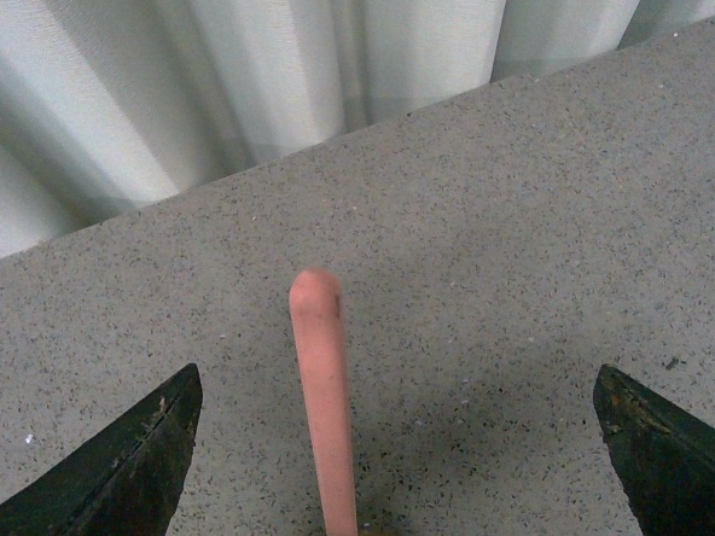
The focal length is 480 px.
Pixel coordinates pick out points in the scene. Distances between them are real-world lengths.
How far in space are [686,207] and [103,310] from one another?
38.6cm

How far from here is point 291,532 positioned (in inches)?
9.61

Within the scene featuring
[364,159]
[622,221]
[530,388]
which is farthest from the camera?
[364,159]

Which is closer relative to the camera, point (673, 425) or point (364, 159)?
point (673, 425)

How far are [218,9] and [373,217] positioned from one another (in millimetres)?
158

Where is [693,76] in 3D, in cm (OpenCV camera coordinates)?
(25.3, -14.4, 36.3)

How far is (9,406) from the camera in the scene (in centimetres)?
28.3

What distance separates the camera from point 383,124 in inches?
14.31

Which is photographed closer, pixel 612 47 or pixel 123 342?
pixel 123 342

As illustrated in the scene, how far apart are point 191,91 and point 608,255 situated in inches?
11.45

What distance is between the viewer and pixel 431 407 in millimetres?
268

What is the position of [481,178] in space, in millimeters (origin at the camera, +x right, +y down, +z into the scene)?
(86, -63, 336)

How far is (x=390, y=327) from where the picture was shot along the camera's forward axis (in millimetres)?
290

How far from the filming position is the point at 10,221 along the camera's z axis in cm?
31.9

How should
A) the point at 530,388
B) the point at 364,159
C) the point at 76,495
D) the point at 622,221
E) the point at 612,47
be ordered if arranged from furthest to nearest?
1. the point at 612,47
2. the point at 364,159
3. the point at 622,221
4. the point at 530,388
5. the point at 76,495

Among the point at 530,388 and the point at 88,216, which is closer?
the point at 530,388

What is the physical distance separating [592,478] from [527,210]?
165mm

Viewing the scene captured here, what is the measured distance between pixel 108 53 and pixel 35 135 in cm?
8.7

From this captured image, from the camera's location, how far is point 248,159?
38.8cm

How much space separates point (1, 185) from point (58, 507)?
320mm

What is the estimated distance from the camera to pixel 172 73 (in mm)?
299

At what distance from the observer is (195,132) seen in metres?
0.34

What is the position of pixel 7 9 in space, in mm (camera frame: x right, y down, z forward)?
(-159, -118, 214)
